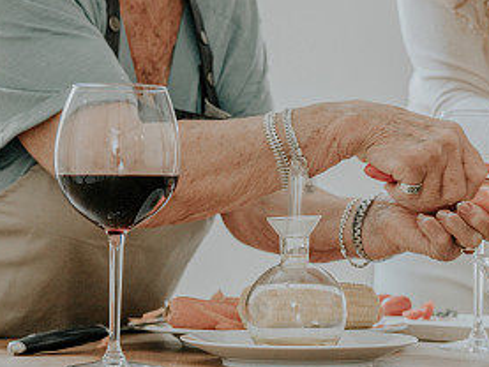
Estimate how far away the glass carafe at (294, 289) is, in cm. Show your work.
Edges: (296, 215), (296, 346)
Real span ≈ 11.6 cm
Span in pixels = 346 - 215 = 131 px
Focal length ≈ 1530 px
Distance = focal length · real span / span in pixels = 1530 · 11.6 / 131 = 135.5 cm
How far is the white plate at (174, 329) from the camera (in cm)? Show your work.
Edges: (126, 326), (407, 326)
Real span ≈ 30.9 cm
Span in pixels = 407 - 126 = 281 px
Distance = focal length · real span / span in pixels = 1530 · 30.9 / 281 = 168.2 cm
